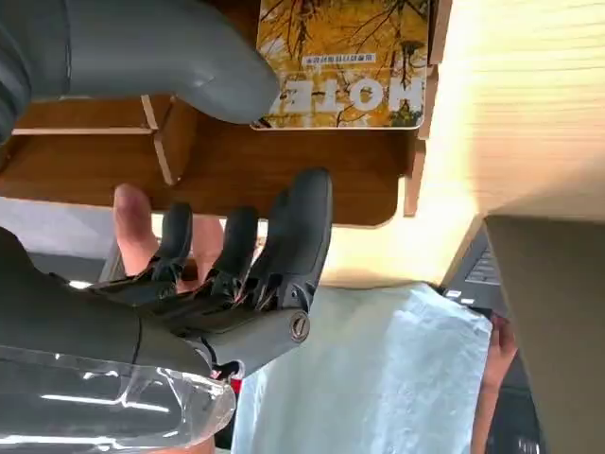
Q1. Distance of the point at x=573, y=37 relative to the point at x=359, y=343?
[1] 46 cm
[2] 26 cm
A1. [1]

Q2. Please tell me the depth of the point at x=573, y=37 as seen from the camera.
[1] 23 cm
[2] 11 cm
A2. [1]

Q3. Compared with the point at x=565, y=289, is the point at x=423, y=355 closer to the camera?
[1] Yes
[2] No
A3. [2]

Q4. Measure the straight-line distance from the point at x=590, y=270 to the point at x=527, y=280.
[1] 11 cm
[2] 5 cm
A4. [2]

